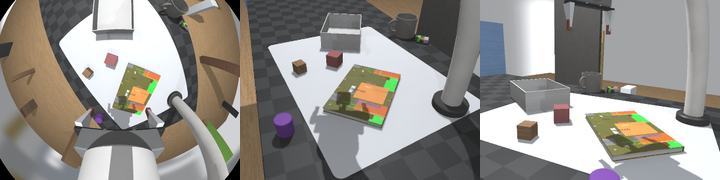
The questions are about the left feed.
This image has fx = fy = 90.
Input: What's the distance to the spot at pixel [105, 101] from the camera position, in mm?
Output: 405
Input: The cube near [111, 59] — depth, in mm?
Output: 289
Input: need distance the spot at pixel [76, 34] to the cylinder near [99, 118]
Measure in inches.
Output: 16.0
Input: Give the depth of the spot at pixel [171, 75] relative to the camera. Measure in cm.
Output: 34.3
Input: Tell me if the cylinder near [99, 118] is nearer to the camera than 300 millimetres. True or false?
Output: false
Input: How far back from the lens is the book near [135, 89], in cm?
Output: 36.3
